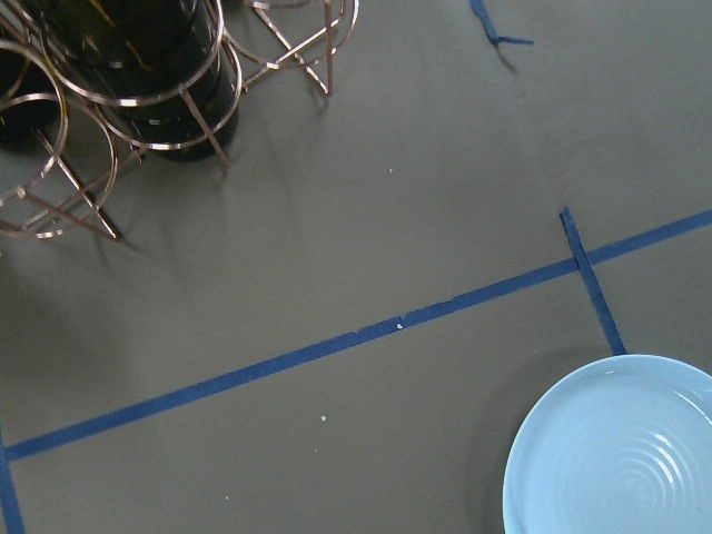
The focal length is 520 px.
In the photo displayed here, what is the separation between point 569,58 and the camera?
0.384 meters

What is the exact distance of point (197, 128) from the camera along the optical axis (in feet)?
0.982

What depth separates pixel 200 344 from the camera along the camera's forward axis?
335 mm

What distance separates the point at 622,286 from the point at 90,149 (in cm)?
37.6

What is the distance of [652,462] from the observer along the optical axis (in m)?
0.340

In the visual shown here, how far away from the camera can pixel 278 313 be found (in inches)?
13.43

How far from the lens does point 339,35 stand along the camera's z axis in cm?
37.4

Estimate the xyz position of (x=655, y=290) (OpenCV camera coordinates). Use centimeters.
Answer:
(20.9, 1.5, 36.2)

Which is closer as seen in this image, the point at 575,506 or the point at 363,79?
the point at 575,506

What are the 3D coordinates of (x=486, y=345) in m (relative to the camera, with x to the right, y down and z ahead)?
(0.087, 0.051, 0.347)

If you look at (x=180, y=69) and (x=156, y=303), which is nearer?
(x=180, y=69)

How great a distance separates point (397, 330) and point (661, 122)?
0.250m

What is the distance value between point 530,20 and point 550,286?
0.657 feet

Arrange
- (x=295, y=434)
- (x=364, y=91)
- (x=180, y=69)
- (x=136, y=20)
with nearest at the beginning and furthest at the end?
1. (x=136, y=20)
2. (x=180, y=69)
3. (x=295, y=434)
4. (x=364, y=91)

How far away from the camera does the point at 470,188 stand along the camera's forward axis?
1.191 ft

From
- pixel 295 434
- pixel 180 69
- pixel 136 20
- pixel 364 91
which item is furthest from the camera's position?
pixel 364 91

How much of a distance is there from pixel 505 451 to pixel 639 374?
10.1cm

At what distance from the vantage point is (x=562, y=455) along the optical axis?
0.336 meters

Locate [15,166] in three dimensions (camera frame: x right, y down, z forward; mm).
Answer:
(-227, -69, 342)

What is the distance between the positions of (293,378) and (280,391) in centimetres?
1.1

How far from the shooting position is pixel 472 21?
38.3cm

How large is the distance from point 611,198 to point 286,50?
0.835 feet

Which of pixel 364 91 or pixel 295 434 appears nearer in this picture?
pixel 295 434
